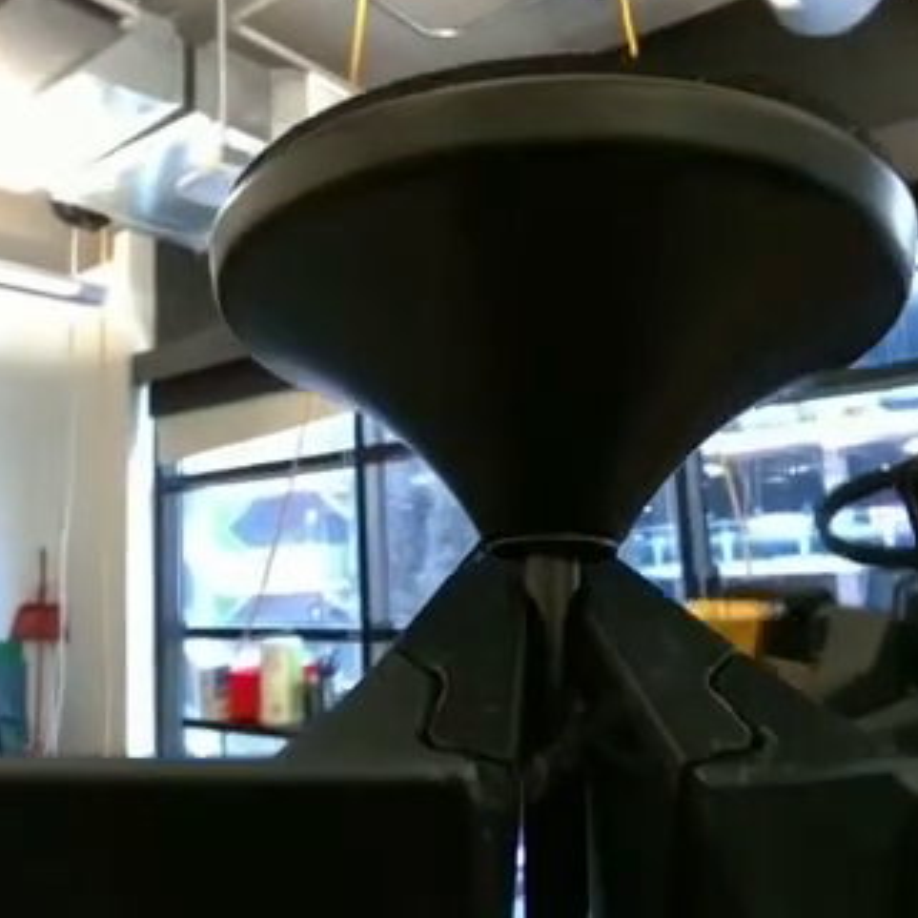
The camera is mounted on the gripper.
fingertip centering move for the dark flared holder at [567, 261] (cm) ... 0.2 right, then 3.9 up
